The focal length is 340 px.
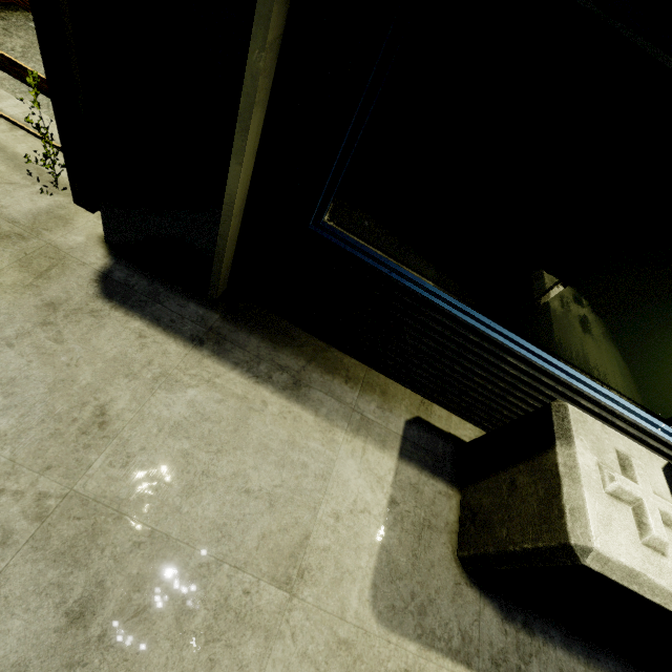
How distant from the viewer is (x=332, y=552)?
6.75 ft

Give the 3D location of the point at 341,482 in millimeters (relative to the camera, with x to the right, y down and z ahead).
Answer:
(40, 1014, 2326)

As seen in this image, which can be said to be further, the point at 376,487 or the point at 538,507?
the point at 376,487

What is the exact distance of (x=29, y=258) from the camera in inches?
92.6

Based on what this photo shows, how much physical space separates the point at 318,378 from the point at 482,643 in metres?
2.00

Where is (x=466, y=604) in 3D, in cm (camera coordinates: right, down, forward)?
(85, 175, 220)

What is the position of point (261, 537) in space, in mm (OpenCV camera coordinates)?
(-432, 1173, 1960)

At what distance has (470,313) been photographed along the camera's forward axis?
2.35 meters

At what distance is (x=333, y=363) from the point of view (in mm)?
2879

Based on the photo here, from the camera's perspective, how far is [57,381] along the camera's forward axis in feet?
6.55

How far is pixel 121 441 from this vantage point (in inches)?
76.9

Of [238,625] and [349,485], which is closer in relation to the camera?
[238,625]

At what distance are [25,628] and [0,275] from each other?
2021 mm

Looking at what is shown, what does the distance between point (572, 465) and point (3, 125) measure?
16.6ft

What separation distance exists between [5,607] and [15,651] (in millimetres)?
175

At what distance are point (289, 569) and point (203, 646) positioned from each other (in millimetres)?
506

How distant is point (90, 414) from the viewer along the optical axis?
1.97 metres

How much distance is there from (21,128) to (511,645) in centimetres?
554

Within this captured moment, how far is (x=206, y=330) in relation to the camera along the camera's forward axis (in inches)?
102

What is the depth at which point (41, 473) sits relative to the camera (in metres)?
1.74

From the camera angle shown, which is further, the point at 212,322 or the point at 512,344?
the point at 212,322
